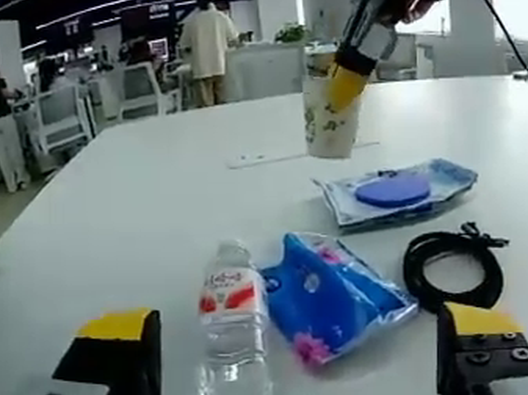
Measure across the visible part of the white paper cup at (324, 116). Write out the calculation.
True size ≈ 5.5 cm
Opposite edges: (304, 116), (358, 116)
Size in the image = 358 - 304 = 54 px
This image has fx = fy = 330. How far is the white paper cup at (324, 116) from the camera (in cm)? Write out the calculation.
Distance = focal length * true size / size in the image = 330 * 5.5 / 54 = 33.6 cm
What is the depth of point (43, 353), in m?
0.210
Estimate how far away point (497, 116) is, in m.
0.752
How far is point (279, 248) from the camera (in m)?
0.365
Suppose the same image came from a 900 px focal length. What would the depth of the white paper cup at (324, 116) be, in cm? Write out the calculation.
Distance = focal length * true size / size in the image = 900 * 5.5 / 54 = 91.7 cm
